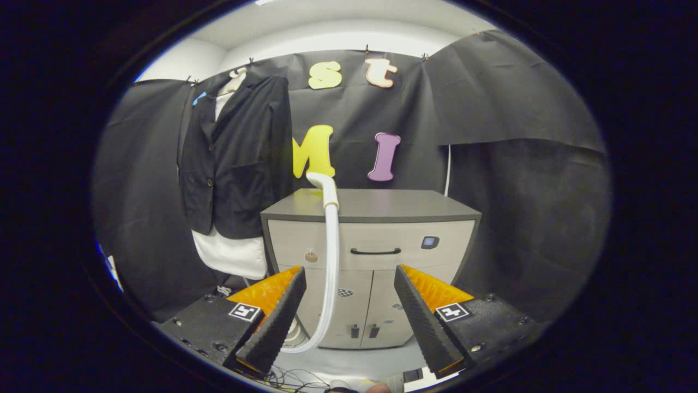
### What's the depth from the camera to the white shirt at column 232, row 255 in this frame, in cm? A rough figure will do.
~45 cm

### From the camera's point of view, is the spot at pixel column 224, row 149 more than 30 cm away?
yes

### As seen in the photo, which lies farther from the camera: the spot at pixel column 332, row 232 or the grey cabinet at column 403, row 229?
the grey cabinet at column 403, row 229

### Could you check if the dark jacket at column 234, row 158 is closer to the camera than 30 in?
yes

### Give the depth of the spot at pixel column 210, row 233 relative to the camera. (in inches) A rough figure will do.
~17 in

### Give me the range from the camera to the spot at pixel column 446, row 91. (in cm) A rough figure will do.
~65 cm

